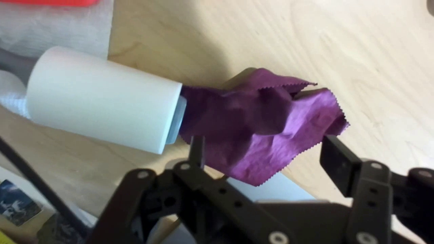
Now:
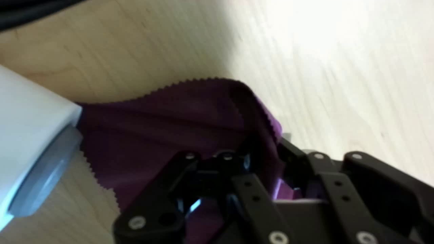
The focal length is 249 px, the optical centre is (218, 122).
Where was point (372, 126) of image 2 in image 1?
[367, 66]
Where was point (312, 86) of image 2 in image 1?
[313, 49]
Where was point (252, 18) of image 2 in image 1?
[261, 17]
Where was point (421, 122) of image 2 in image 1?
[410, 54]
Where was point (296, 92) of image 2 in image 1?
[303, 56]
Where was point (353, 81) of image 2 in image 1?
[344, 38]
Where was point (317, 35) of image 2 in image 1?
[310, 15]
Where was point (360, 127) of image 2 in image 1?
[358, 69]
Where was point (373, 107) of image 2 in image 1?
[365, 53]
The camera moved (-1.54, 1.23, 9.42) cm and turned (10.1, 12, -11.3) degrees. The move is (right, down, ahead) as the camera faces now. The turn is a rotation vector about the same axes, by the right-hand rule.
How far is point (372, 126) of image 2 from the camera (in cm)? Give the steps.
Same point in image 1: (367, 66)
Lens distortion: small
Without the rotation = (367, 66) rotated by (-10.1, -12, 11.3) degrees = (305, 136)
Disparity in x = 305 - 372 = -67 px
Pixels from centre = 305 - 218 = 87 px
Depth = (focal length · move right - pixels from centre · move ahead) / disparity = (249 · (-1.54) - 87 · 9.42) / (-67) = (-383.46 - 819.54) / (-67) = -1203 / (-67) = 18.0 cm
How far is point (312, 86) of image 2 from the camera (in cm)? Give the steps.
Same point in image 1: (313, 49)
Lens distortion: small
Without the rotation = (313, 49) rotated by (-10.1, -12, 11.3) degrees = (262, 111)
Disparity in x = 262 - 312 = -50 px
Pixels from centre = 262 - 218 = 44 px
Depth = (focal length · move right - pixels from centre · move ahead) / disparity = (249 · (-1.54) - 44 · 9.42) / (-50) = (-383.46 - 414.48) / (-50) = -797.94 / (-50) = 16.0 cm
